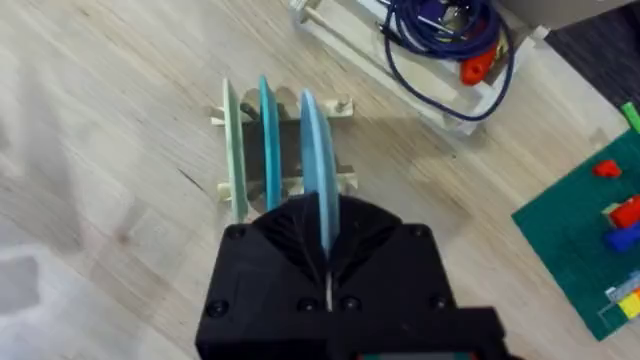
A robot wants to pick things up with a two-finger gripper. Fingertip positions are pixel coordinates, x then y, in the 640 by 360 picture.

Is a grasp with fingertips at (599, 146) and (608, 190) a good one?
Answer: Yes

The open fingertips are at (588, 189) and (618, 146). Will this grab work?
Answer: Yes

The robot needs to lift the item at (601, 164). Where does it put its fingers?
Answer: [[600, 188], [606, 147]]

